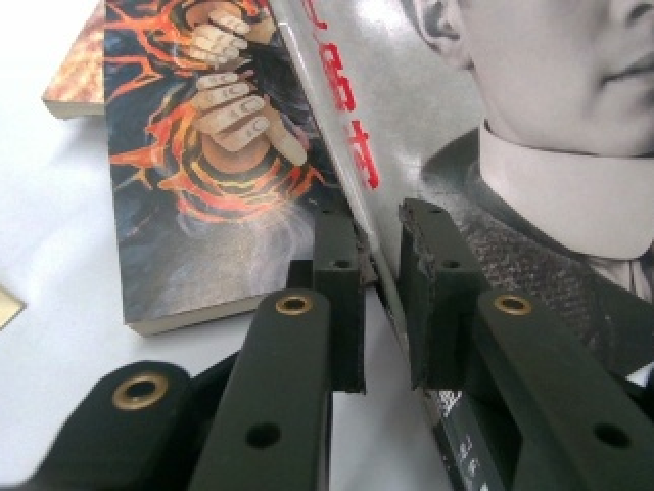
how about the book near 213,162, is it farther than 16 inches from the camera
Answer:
Nope
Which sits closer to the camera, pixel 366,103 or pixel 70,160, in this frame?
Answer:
Pixel 366,103, by the look of it.
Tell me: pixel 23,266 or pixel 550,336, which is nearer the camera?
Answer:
Looks like pixel 550,336.
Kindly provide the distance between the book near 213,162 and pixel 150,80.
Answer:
1.8 inches or so.
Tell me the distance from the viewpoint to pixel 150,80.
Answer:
It's roughly 6.8 inches from the lens.
